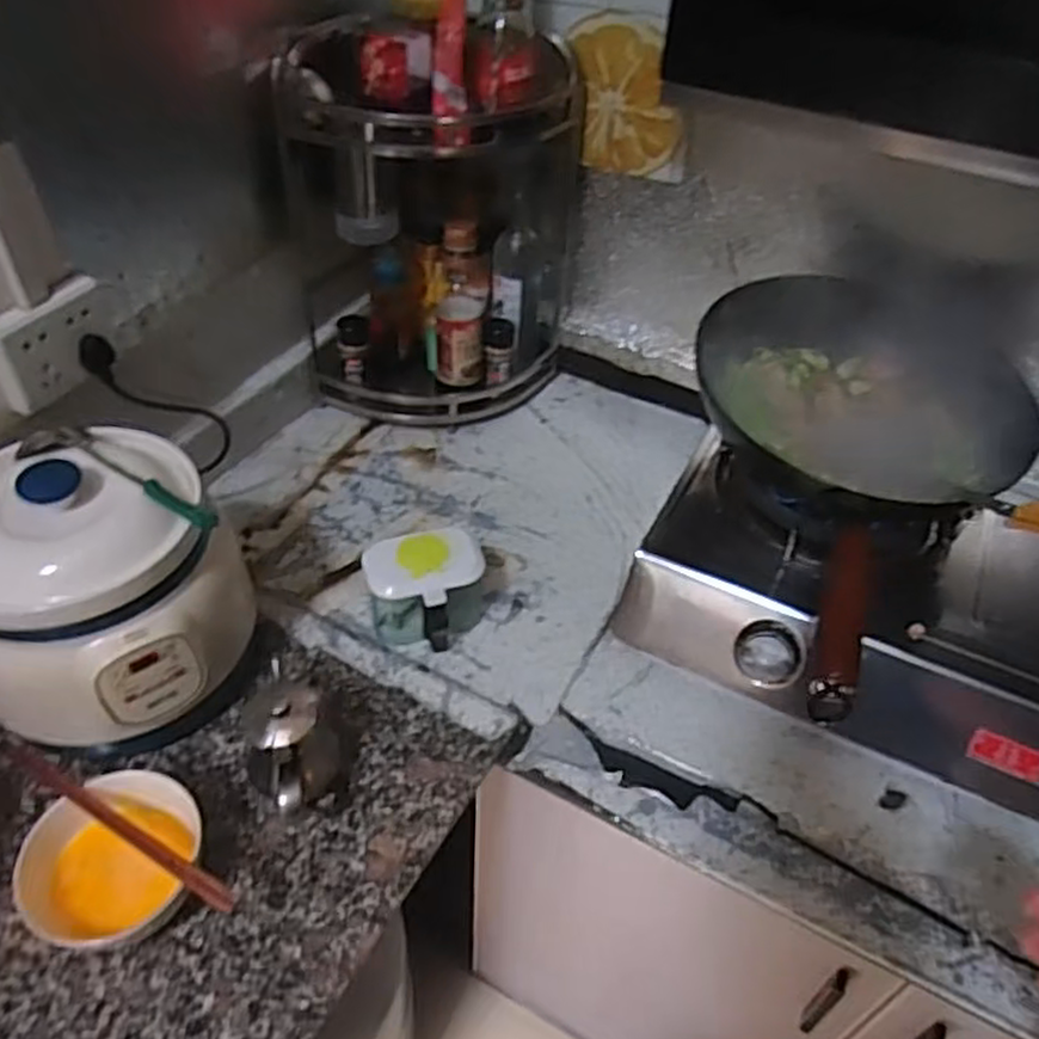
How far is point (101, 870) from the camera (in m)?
0.629
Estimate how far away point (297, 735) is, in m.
0.668
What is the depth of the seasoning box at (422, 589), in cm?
86.5
